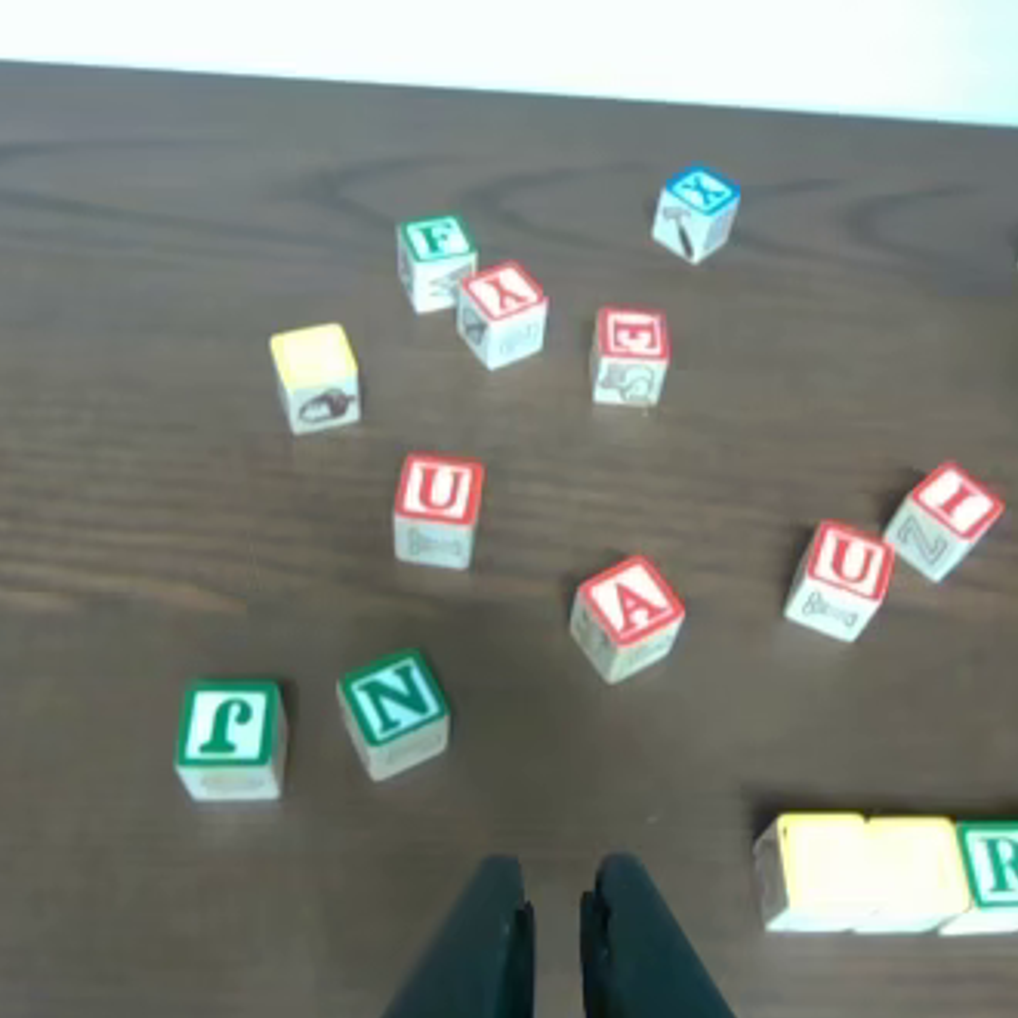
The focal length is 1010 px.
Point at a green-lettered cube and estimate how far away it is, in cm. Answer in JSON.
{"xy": [1013, 883], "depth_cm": 31.9}
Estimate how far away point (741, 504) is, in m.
0.429
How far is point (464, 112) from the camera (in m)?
0.562
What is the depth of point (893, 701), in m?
0.385
